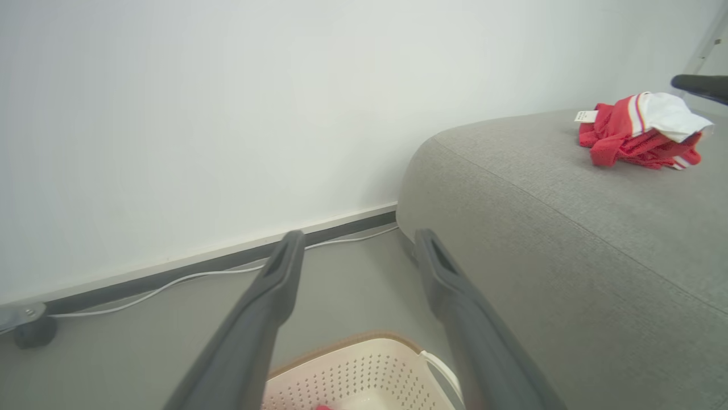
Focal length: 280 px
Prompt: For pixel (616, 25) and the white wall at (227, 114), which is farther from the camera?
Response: The farther one is pixel (616, 25).

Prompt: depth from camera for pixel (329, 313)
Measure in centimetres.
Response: The depth is 57.0 cm.

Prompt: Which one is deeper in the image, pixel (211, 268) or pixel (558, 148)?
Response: Pixel (211, 268) lies farther out.

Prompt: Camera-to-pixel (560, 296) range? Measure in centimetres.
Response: I'd say 33.6 cm.

